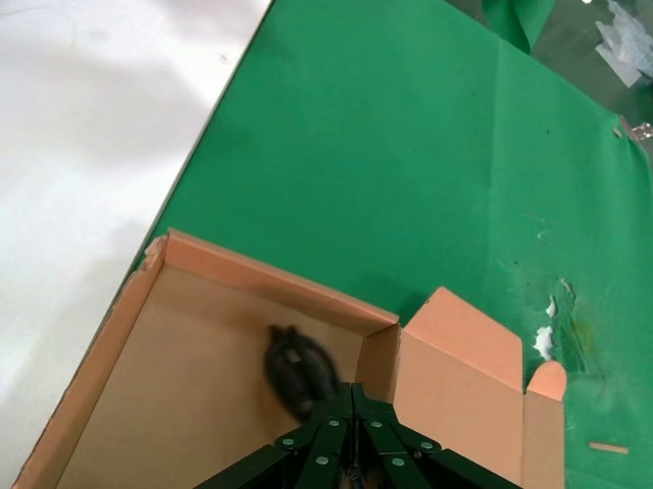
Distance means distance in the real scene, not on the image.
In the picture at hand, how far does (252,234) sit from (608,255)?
0.457 m

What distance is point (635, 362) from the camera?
45.8 centimetres

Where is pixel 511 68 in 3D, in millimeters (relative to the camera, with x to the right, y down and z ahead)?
(257, -251, 557)

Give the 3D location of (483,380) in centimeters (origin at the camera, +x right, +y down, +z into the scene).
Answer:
(13.4, 11.6, 34.4)

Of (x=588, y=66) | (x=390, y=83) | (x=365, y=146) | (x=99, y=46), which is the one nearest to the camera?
(x=99, y=46)

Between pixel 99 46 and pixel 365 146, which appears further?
pixel 365 146

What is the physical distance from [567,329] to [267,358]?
33.5cm

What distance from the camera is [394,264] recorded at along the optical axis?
0.375 m

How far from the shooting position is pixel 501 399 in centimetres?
35.6

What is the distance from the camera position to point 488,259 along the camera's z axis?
16.59 inches

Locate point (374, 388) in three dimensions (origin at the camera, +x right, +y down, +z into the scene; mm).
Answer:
(34, 105, 295)

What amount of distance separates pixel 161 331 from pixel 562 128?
57.3 centimetres

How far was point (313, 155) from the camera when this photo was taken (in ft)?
1.244

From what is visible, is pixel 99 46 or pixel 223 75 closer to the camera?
pixel 99 46

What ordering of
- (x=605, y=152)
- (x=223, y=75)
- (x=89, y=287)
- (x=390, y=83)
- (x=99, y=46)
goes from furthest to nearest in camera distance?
(x=605, y=152), (x=390, y=83), (x=223, y=75), (x=99, y=46), (x=89, y=287)

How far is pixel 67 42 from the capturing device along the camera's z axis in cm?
31.1

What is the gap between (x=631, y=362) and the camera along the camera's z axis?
45.5 cm

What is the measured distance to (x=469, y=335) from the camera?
33.9 centimetres

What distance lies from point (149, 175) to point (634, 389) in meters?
0.543

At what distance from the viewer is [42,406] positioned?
0.235 m

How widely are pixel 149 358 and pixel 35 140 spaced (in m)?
0.174

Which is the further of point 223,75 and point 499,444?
point 223,75

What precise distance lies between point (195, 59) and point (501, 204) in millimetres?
355
